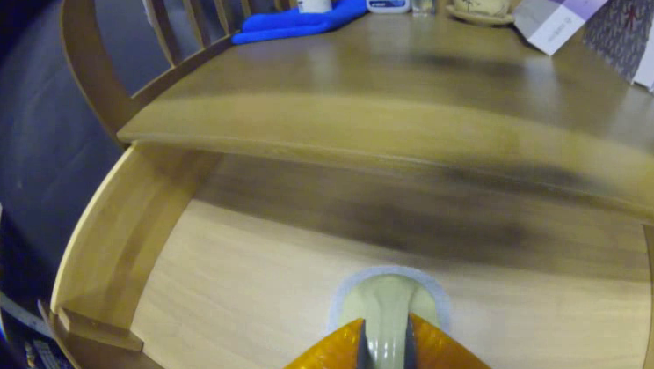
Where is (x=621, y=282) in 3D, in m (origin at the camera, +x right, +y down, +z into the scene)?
(0.260, 0.096, 0.140)

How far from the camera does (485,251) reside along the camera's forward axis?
203 millimetres

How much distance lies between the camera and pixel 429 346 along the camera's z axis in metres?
0.098

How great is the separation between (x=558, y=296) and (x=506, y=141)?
0.538 feet

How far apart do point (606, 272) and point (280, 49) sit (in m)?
0.397

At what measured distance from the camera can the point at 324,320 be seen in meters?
0.199

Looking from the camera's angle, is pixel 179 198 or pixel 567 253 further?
pixel 179 198

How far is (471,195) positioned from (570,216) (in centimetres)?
10.6

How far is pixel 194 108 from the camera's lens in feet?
0.688

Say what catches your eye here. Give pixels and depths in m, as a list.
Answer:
- drawer (237,291): 0.229 m
- table (431,77): 0.174 m
- saucer (484,20): 0.249 m
- folded blue cloth (299,24): 0.278 m

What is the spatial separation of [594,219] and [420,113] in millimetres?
222

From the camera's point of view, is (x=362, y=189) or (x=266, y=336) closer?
(x=266, y=336)

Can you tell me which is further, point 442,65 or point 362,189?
point 362,189

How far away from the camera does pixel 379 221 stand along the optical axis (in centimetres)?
24.4

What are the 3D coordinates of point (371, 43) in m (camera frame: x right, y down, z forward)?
(0.033, -0.149, 0.234)

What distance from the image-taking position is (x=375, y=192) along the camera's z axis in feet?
0.865

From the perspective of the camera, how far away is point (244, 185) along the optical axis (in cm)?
30.5

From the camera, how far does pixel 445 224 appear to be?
0.227 meters
